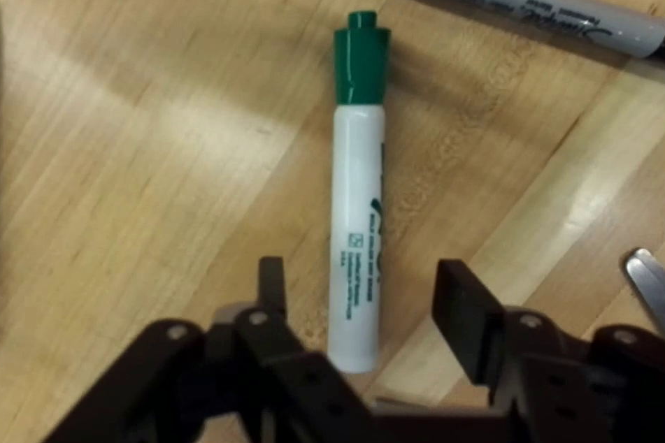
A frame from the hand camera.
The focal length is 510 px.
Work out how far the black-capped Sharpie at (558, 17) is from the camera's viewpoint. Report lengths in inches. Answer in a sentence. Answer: The black-capped Sharpie at (558, 17) has a depth from the camera of 6.5 inches.
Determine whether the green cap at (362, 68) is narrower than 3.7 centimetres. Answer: Yep.
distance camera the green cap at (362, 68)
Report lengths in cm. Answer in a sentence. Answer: The depth of the green cap at (362, 68) is 16.4 centimetres.
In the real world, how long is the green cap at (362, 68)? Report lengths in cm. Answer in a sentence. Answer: The estimate for the length of the green cap at (362, 68) is 2.8 centimetres.
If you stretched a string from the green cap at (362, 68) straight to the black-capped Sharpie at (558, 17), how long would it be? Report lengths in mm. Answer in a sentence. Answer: A straight line from the green cap at (362, 68) to the black-capped Sharpie at (558, 17) would be 65 millimetres long.
